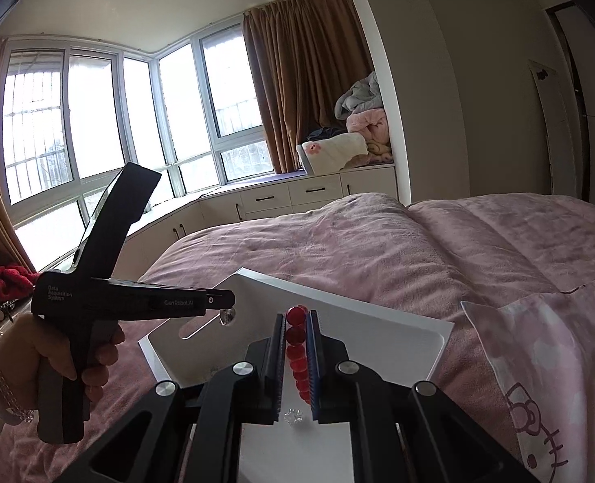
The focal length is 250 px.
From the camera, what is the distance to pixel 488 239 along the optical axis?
43.4 cm

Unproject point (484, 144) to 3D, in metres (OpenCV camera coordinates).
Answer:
(1.129, -0.609, 1.118)

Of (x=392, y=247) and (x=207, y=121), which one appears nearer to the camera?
(x=392, y=247)

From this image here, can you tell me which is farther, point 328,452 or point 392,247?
point 392,247

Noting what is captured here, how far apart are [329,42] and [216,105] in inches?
47.82

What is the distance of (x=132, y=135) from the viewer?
1818 millimetres

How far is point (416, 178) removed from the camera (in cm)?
121.3

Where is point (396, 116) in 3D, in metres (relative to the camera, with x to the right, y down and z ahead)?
(0.538, -0.691, 1.169)

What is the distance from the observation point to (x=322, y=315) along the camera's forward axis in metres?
0.24

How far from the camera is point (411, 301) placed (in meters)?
0.29

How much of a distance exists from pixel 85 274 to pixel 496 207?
921 millimetres

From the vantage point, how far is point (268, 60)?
1752 millimetres

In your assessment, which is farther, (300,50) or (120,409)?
(300,50)

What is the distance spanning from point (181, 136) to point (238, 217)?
130.8cm

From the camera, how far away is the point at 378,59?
116.0 centimetres

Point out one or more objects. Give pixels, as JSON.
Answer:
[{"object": "red bead bracelet", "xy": [297, 343]}, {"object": "clear bead", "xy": [295, 416]}, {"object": "Hello Kitty pillow", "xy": [549, 383]}]

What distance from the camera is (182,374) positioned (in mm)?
291

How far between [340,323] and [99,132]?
90.53 inches
